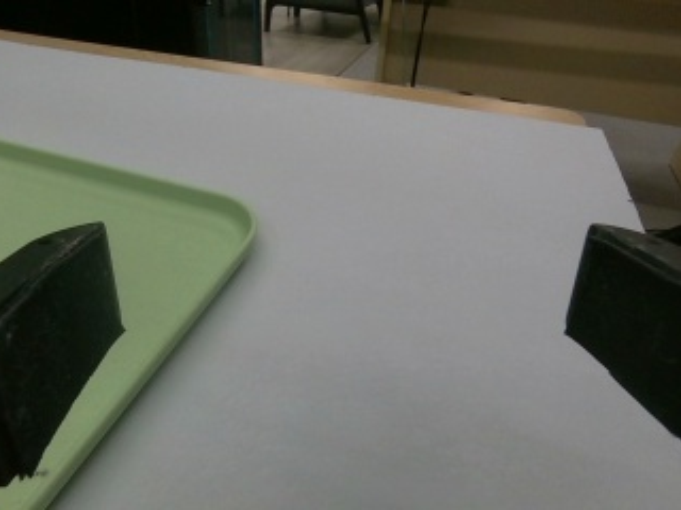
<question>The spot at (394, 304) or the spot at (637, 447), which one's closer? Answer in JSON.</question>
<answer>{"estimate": "spot at (637, 447)"}</answer>
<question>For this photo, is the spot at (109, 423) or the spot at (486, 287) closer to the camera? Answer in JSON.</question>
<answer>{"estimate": "spot at (109, 423)"}</answer>
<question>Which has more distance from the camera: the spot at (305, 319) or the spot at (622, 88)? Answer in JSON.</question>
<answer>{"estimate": "spot at (622, 88)"}</answer>
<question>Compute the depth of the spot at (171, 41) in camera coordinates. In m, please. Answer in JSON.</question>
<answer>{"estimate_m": 1.403}</answer>
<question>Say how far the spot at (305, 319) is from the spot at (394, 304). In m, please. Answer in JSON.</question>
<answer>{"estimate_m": 0.043}</answer>
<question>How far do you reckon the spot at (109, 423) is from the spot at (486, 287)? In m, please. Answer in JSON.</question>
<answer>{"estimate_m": 0.176}</answer>
